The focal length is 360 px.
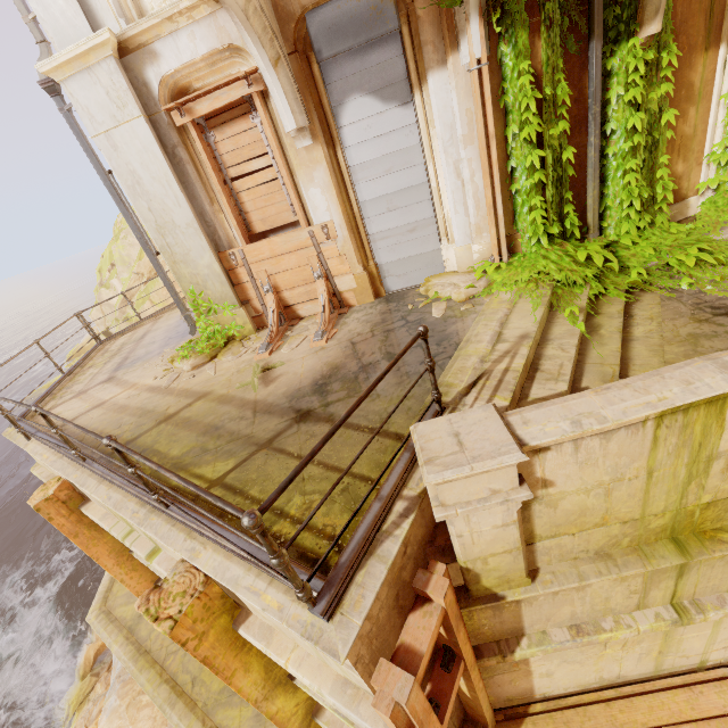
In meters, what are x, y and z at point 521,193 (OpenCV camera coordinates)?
(2.41, -2.60, 5.56)

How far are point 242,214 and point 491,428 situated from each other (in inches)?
233

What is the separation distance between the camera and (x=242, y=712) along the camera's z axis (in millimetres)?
6773

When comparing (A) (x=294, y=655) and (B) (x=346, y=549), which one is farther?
(A) (x=294, y=655)

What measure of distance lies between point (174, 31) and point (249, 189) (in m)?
2.12

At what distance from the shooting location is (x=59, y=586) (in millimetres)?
15156

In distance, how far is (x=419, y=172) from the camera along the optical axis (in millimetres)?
5836

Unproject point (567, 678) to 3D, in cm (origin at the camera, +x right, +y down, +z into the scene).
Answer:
(219, 339, 392)

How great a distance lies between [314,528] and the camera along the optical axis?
2.97m

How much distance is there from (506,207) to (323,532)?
535 cm

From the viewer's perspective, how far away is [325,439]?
226cm

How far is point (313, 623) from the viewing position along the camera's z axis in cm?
231

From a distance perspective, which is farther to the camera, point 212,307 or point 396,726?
point 212,307

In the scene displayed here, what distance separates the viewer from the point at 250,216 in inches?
256

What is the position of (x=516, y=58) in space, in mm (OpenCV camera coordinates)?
(1992, -3976, 4738)

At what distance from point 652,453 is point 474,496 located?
126 cm

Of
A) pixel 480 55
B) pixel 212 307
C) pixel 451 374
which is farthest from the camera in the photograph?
pixel 212 307

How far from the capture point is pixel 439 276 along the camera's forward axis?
21.0 ft

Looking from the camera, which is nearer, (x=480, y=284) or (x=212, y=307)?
(x=480, y=284)

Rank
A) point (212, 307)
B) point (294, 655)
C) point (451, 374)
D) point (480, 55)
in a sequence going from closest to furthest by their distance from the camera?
point (294, 655) → point (451, 374) → point (480, 55) → point (212, 307)

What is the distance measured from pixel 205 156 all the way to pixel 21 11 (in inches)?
113

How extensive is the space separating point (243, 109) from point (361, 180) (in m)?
2.07

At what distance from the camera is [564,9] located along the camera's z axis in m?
4.85
